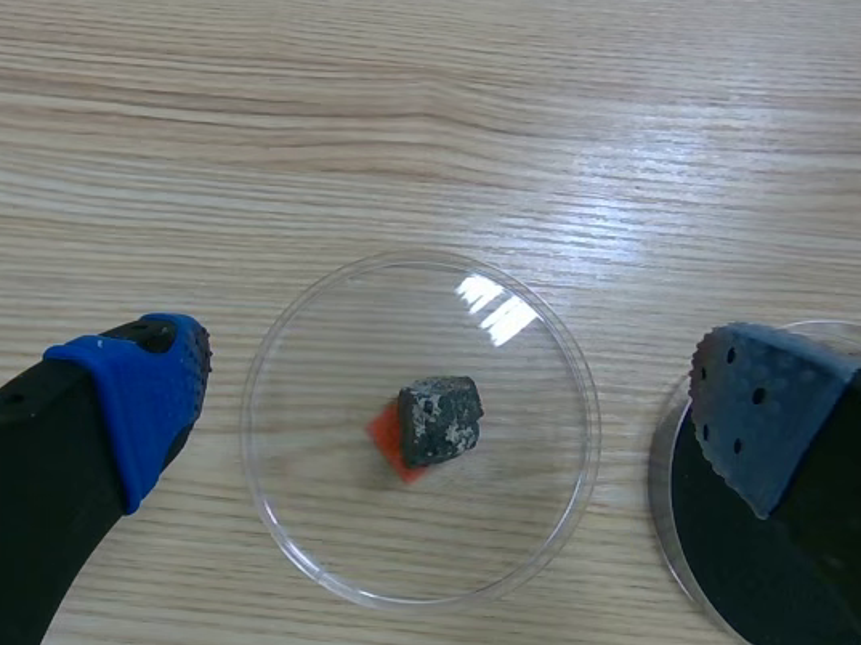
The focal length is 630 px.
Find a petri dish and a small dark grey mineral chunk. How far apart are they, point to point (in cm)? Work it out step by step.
Petri dish: at (449, 539), depth ~ 17.1 cm
Small dark grey mineral chunk: at (440, 408), depth ~ 15.7 cm
Offset across the image ~ 3.8 cm
Depth offset = 17.1 - 15.7 = 1.4 cm
Total distance = sqrt(offset across the image**2 + depth offset**2) = sqrt(3.8**2 + 1.4**2) = 4.0 cm
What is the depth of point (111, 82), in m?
0.193
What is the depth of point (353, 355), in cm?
18.0
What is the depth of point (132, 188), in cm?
18.6
